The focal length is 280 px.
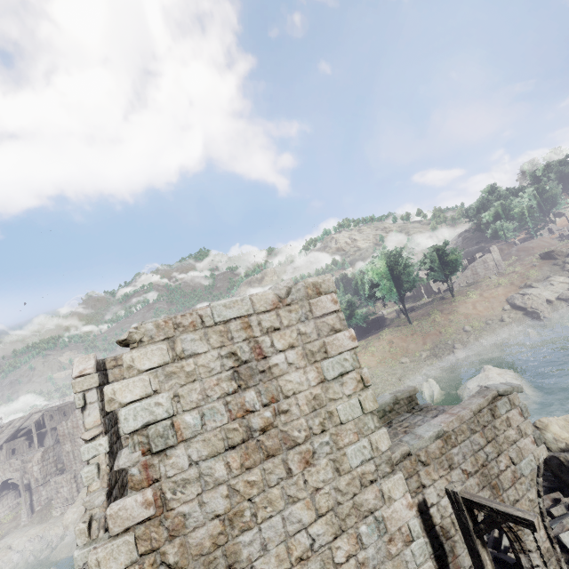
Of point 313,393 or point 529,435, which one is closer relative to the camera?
point 313,393

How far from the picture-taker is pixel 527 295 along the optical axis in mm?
39125

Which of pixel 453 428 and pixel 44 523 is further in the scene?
pixel 44 523

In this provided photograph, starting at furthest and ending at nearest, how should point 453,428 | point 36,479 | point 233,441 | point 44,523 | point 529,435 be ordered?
point 36,479 → point 44,523 → point 529,435 → point 453,428 → point 233,441

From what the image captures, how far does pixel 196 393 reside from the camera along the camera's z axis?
4816mm

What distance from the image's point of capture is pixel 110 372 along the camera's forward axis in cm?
915

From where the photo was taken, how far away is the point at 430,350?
37812 millimetres

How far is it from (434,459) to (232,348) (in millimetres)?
6216

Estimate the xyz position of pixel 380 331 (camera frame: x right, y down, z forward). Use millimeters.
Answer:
(16492, 8054, 49094)

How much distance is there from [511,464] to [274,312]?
334 inches

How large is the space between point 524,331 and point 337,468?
41.7m

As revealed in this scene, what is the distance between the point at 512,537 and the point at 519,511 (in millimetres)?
4353

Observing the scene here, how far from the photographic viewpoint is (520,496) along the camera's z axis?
26.1 feet

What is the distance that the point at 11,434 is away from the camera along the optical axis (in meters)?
44.0

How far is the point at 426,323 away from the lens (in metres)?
42.2

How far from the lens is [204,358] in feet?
16.4

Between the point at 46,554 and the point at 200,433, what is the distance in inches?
1492

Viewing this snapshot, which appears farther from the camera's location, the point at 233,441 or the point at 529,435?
the point at 529,435

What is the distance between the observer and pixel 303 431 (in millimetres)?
5262

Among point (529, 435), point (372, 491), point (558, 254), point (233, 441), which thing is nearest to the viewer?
point (233, 441)

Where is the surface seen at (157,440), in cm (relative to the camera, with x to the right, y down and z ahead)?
(-195, 241, 439)

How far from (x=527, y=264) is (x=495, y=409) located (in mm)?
50226

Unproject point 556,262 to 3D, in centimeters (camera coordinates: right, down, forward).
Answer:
(4020, -321, 4197)
